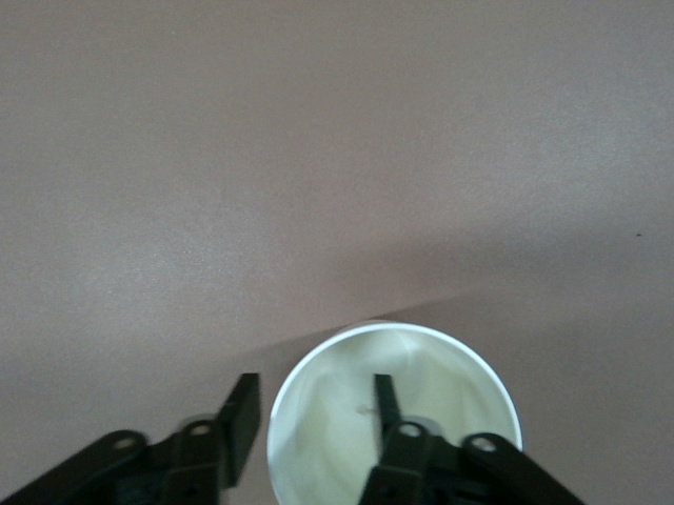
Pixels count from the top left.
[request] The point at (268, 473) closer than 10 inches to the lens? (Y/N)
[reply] Y
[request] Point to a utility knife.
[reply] I don't see any utility knife in this image.
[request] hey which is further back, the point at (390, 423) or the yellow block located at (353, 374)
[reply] I don't see a yellow block.
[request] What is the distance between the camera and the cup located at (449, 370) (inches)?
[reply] 7.2 inches
